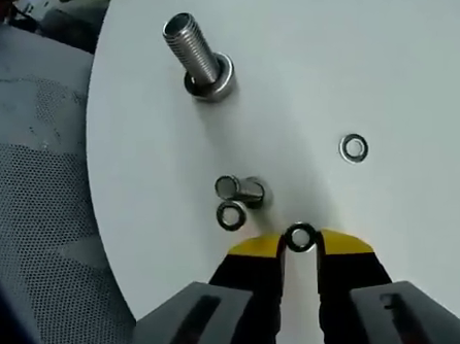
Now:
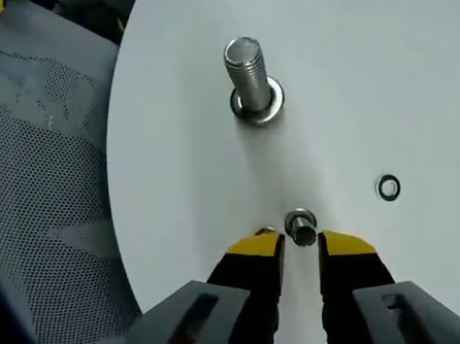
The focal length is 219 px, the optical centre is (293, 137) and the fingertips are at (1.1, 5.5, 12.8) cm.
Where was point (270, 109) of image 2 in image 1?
[221, 80]
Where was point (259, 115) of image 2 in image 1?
[212, 88]
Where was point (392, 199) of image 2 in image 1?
[359, 160]
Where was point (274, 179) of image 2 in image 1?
[234, 150]
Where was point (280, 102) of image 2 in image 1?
[229, 72]
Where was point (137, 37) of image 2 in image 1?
[111, 45]
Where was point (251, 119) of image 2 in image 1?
[205, 94]
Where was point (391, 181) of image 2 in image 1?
[356, 140]
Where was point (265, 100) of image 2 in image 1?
[213, 70]
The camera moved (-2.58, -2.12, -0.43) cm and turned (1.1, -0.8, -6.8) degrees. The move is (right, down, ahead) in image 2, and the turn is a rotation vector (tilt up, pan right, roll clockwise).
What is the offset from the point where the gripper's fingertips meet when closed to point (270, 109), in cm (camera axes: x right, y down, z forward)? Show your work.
Same point in image 1: (221, 80)
Lens distortion: too large to triangulate
Depth by eye ≈ 14.0 cm
Right of the camera = (x - centre x) * depth / focal length = (270 - 293) * 14.0 / 219 = -1.5 cm
Down from the camera = (y - centre y) * depth / focal length = (109 - 137) * 14.0 / 219 = -1.8 cm
Offset = (right, down, depth) - fingertips = (-1.5, -1.8, 14.0) - (1.1, 5.5, 12.8) = (-2.6, -7.3, 1.2) cm
Between the fingers? no
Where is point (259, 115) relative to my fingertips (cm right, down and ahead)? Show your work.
Same point in image 1: (212, 88)
Lens distortion: too large to triangulate
Depth by eye ≈ 13.8 cm
Right of the camera = (x - centre x) * depth / focal length = (259 - 293) * 13.8 / 219 = -2.1 cm
Down from the camera = (y - centre y) * depth / focal length = (115 - 137) * 13.8 / 219 = -1.4 cm
Offset = (right, down, depth) - fingertips = (-2.1, -1.4, 13.8) - (1.1, 5.5, 12.8) = (-3.2, -6.9, 1.0) cm
Between the fingers? no
